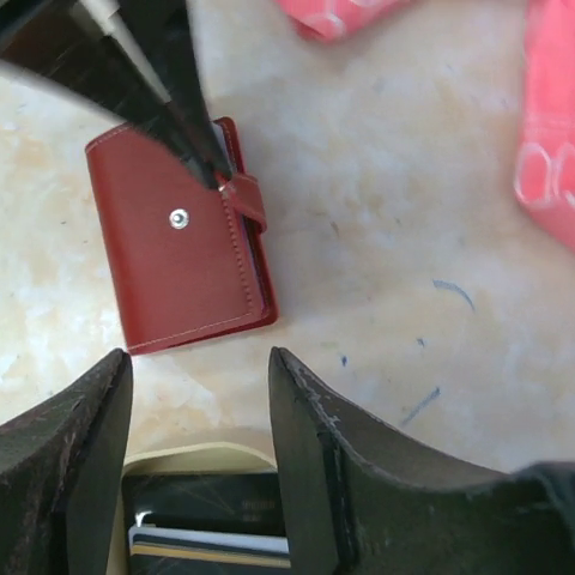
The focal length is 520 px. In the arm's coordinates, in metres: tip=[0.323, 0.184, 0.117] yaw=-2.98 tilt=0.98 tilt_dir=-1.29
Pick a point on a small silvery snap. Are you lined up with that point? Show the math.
Small silvery snap: at (180, 216)
Spot straight below the gripper: (241, 355)
Error right in the image ≈ -0.020 m
Error up in the image ≈ 0.058 m
Image right, in the arm's axes = (cos(yaw), sin(yaw)) = (cos(-2.98), sin(-2.98)) = (-0.987, -0.161)
Image up, in the arm's axes = (-sin(yaw), cos(yaw)) = (0.161, -0.987)
Move = error right · image right + error up · image up = -0.020 · (-0.987, -0.161) + 0.058 · (0.161, -0.987) = (0.029, -0.054) m
Target = tip + move = (0.323, 0.184) + (0.029, -0.054) = (0.352, 0.130) m
Distance to move = √(0.029² + (-0.054)²) = 0.061 m
Lined up (within 0.02 m)? 0.061 ≥ 0.02, so no
